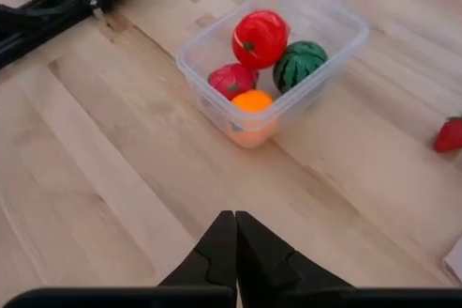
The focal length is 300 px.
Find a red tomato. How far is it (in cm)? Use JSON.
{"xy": [260, 38], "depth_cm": 30.4}
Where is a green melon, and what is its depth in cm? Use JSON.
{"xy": [300, 64], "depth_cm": 31.4}
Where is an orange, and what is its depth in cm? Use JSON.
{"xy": [251, 100], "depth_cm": 30.7}
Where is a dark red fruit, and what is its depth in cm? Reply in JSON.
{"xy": [231, 79], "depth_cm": 32.6}
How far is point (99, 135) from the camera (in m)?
0.369
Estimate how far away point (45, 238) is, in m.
0.317
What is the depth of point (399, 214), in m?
0.296
